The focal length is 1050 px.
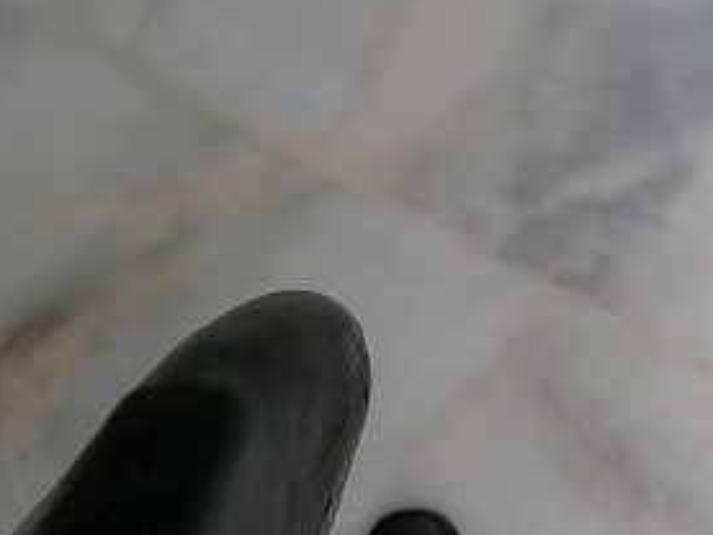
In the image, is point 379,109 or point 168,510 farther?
point 379,109

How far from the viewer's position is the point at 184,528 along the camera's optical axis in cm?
6.3

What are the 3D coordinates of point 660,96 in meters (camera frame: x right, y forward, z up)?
(0.198, 0.666, 0.112)

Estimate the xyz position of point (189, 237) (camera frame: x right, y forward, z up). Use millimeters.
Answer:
(-102, 683, 17)

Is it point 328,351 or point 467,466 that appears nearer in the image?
point 328,351

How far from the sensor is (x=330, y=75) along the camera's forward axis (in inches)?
27.33

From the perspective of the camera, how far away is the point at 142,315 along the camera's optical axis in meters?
0.676

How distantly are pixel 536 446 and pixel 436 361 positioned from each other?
82 millimetres

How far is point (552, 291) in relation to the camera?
651 mm

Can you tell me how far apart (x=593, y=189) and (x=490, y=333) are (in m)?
0.114

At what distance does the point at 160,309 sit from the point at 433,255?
0.173m

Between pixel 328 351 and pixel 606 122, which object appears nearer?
pixel 328 351

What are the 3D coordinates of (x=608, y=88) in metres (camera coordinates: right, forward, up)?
(0.165, 0.671, 0.116)

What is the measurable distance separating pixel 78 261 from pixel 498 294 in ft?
0.864

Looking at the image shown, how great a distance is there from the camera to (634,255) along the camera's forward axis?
2.130ft

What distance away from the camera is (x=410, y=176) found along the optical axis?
2.212 feet

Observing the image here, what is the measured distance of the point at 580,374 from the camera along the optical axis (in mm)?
640

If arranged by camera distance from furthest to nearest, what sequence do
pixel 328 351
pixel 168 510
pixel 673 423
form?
pixel 673 423
pixel 328 351
pixel 168 510

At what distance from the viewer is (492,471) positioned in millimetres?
635

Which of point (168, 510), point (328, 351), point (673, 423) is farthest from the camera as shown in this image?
point (673, 423)

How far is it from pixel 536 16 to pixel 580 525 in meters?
0.330

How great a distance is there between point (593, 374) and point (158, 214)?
29.2cm

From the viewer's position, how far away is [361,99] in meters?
0.688
